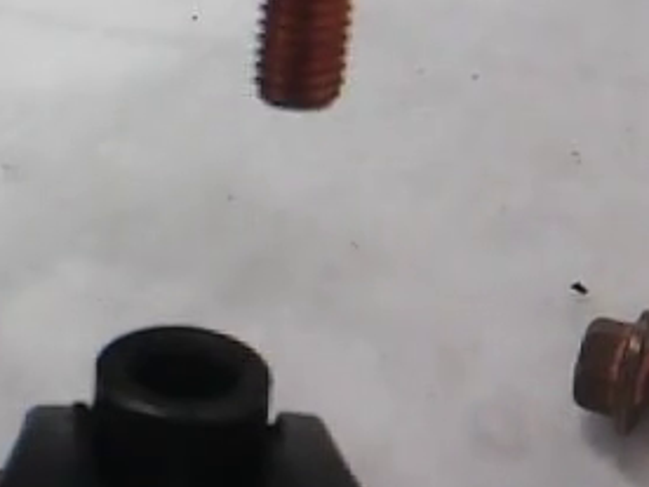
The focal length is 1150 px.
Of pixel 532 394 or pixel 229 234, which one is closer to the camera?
pixel 532 394

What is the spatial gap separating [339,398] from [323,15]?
0.12m

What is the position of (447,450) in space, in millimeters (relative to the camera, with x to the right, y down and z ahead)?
(21, 36, 207)

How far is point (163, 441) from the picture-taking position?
104 mm

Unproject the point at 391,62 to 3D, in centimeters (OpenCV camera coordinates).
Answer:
(1.6, -4.3, 27.5)

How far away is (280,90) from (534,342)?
12.0cm

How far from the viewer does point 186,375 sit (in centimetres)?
11.4

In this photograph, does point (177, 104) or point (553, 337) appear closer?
point (553, 337)

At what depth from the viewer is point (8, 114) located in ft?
0.99

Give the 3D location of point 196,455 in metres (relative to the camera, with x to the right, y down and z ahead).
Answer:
(-0.012, 0.019, 0.105)

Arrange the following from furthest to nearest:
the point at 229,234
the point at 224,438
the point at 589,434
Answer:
the point at 229,234
the point at 589,434
the point at 224,438

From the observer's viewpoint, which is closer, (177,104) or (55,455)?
(55,455)

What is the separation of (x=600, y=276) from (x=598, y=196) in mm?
20

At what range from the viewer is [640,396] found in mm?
193

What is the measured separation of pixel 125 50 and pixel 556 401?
6.15 inches

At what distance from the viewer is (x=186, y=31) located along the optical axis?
30.4 cm

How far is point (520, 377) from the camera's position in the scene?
21.3 centimetres

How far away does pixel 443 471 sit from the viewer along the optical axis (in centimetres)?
20.5

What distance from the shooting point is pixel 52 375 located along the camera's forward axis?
239mm

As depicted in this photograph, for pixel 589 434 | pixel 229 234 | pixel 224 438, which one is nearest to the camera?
pixel 224 438

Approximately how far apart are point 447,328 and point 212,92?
96 mm

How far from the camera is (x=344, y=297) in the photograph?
0.767 feet

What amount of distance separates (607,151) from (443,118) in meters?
0.04
